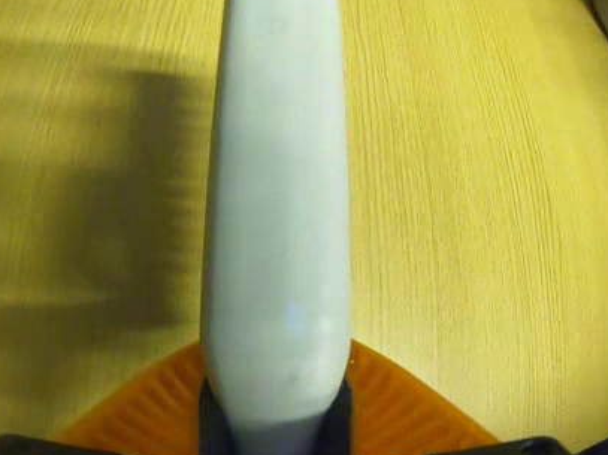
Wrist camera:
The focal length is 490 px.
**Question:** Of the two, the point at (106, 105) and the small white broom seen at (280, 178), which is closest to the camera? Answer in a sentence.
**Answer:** Between the point at (106, 105) and the small white broom seen at (280, 178), the one that comes first in depth is the small white broom seen at (280, 178).

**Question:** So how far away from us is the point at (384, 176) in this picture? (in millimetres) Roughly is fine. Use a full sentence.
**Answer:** The distance between the camera and the point at (384, 176) comes out to 289 millimetres.

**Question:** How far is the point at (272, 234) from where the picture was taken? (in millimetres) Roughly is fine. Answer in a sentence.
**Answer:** Relative to the camera, the point at (272, 234) sits at a depth of 119 millimetres.

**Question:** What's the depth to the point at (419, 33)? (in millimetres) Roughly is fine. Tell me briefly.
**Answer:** The point at (419, 33) is at a depth of 328 millimetres.

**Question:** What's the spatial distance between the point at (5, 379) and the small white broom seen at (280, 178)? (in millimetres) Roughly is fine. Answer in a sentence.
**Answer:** From the point at (5, 379) to the small white broom seen at (280, 178) it is 186 millimetres.

